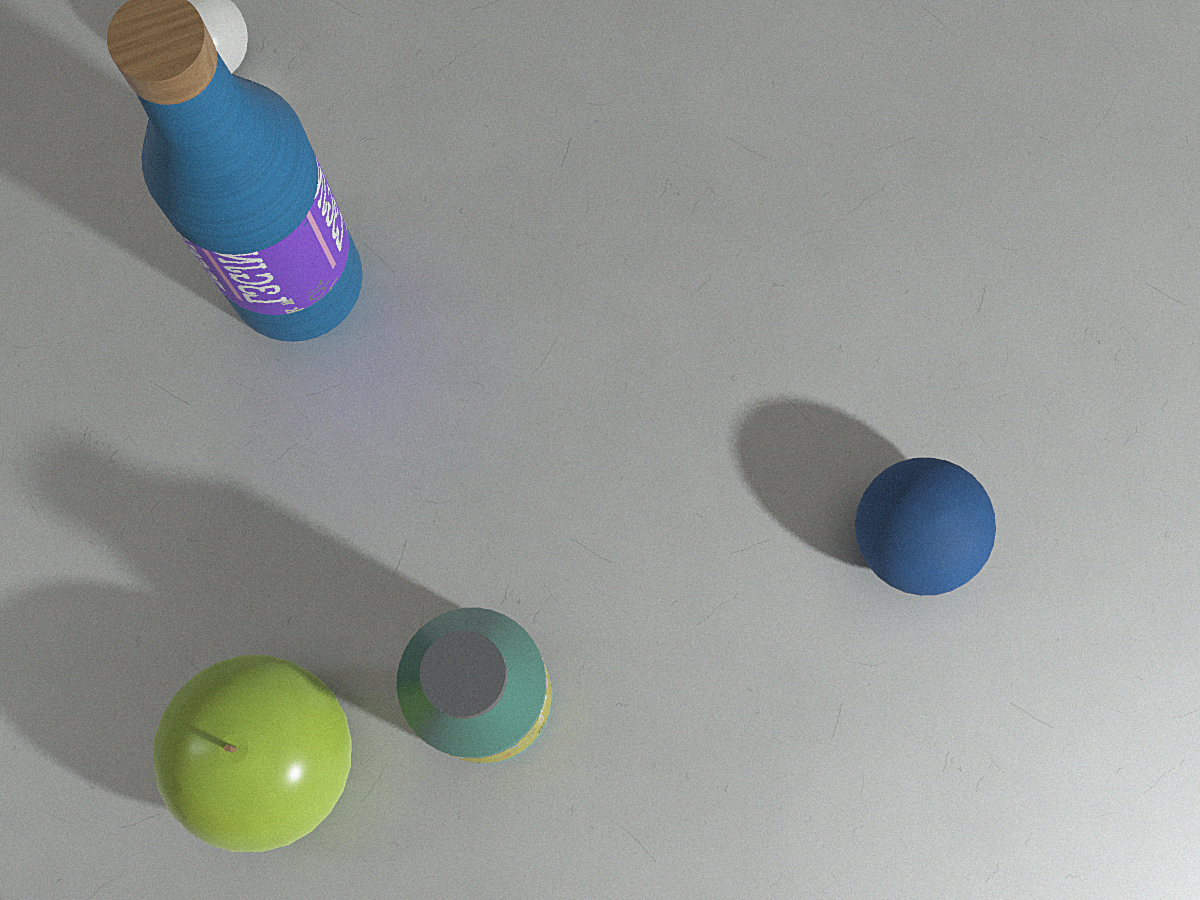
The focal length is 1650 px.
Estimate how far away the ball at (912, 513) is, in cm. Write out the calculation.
Real size ≈ 5.5 cm
Opposite edges: (876, 477), (975, 575)
Size in pixels = √((975 − 876)² + (575 − 477)²) = 139 px
Depth = focal length × real size / size in pixels = 1650 × 5.5 / 139 = 65.3 cm
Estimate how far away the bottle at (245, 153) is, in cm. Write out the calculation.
Real size ≈ 5.8 cm
Opposite edges: (164, 212), (297, 116)
Size in pixels = √((297 − 164)² + (212 − 116)²) = 164 px
Depth = focal length × real size / size in pixels = 1650 × 5.8 / 164 = 58.4 cm
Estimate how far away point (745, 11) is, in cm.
75.9
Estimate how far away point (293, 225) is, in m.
0.612
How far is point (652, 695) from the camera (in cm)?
69.1
